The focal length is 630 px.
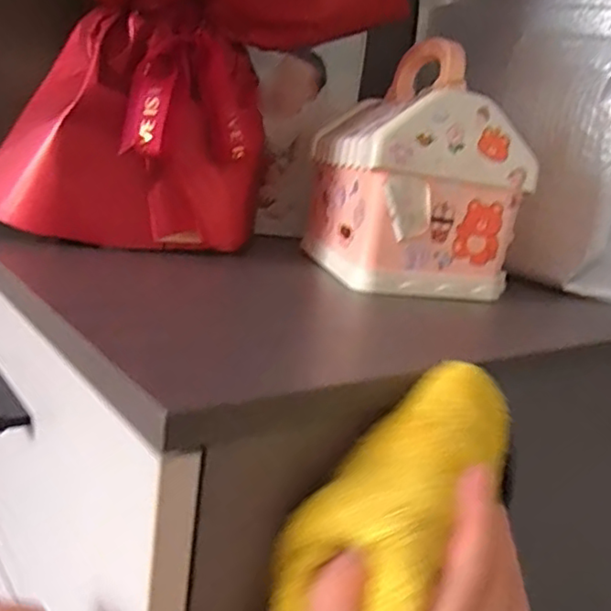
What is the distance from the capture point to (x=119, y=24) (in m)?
0.48

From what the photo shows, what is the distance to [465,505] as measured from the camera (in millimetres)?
268

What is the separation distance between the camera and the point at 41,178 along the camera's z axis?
491mm

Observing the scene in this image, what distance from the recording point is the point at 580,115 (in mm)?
565

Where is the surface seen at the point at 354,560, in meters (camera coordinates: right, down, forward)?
(0.021, 0.109, 0.269)

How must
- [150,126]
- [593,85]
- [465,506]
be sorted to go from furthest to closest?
[593,85] > [150,126] > [465,506]

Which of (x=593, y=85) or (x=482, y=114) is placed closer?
(x=482, y=114)

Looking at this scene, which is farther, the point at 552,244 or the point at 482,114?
the point at 552,244

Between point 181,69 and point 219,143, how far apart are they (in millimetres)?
60

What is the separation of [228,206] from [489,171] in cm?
22.4

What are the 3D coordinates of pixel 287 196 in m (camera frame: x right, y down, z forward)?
(-0.020, -0.122, 0.698)

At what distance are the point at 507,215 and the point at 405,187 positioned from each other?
0.09 meters

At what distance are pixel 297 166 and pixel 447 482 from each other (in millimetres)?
484

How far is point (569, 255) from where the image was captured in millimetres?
584

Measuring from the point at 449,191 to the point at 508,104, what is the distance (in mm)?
206

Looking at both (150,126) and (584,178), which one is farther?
(584,178)

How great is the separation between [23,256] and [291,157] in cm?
30.7

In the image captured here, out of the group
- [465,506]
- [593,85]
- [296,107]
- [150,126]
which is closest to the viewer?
[465,506]

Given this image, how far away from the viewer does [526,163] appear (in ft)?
1.61

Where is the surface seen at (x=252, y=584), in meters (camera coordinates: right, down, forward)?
(-0.024, 0.130, 0.291)

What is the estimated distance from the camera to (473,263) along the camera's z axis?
1.650ft

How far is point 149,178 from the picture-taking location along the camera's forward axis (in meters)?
0.50

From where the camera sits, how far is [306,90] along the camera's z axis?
66.9 cm
